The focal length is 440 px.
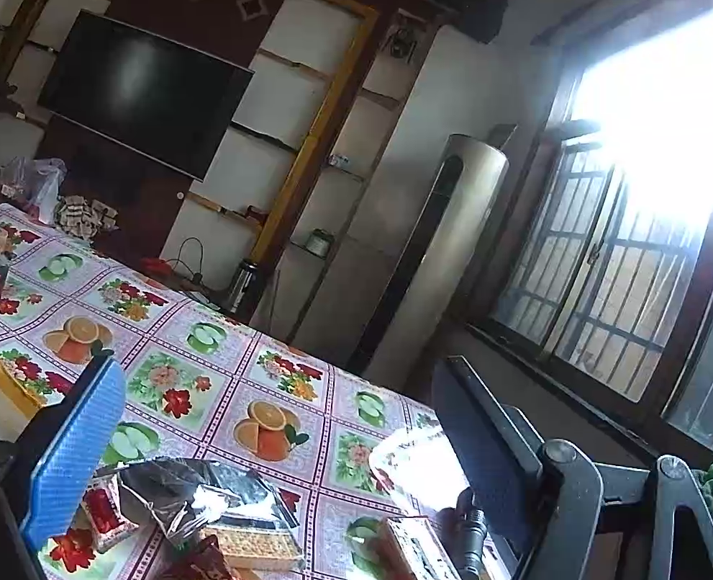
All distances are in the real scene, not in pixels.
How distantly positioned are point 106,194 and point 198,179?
59.3 cm

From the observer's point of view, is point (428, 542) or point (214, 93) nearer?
point (428, 542)

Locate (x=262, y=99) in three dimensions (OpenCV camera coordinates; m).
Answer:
(-0.507, -1.072, 2.295)

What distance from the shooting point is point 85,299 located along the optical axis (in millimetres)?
505

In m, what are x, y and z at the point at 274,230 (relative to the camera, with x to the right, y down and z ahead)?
(-0.446, -0.325, 2.377)

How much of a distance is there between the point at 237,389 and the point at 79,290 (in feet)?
0.853

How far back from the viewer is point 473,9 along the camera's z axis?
2256 mm

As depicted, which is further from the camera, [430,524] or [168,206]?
[168,206]

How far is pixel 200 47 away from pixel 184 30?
0.158m

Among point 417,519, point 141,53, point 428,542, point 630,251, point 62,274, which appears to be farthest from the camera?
point 141,53

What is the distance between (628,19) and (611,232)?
3.553 feet

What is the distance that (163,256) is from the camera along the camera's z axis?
237.9cm

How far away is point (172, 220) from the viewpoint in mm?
2352

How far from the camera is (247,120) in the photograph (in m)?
2.300

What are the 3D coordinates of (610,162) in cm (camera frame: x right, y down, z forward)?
(123.0, -54.7, 179.3)

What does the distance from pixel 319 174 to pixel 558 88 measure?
147.3 cm

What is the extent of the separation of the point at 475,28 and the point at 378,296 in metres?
1.713

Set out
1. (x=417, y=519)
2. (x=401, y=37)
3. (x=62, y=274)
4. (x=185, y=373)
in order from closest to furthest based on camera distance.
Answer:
(x=417, y=519), (x=185, y=373), (x=62, y=274), (x=401, y=37)

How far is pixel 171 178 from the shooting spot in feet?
7.547

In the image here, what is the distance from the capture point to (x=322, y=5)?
88.82 inches

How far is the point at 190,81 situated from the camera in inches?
83.40

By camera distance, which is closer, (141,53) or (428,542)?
(428,542)

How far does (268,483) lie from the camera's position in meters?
0.379
